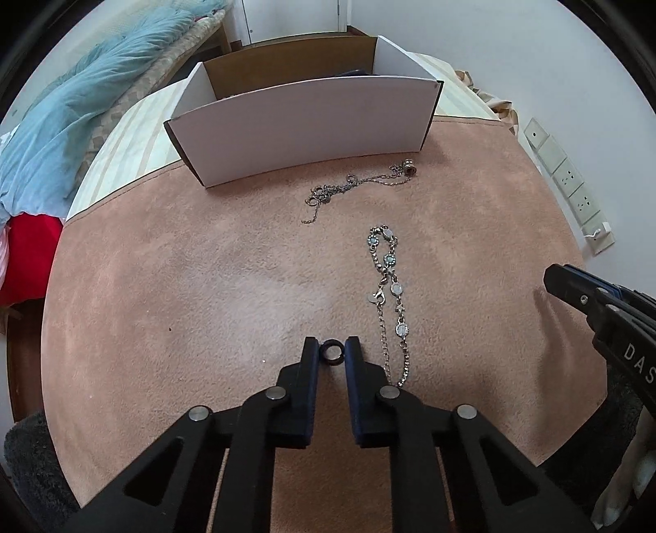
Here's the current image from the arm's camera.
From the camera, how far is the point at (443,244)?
0.152m
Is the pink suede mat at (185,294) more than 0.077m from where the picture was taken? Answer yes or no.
Yes
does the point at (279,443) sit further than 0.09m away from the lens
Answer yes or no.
No
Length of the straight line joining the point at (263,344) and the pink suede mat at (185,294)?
0.063m
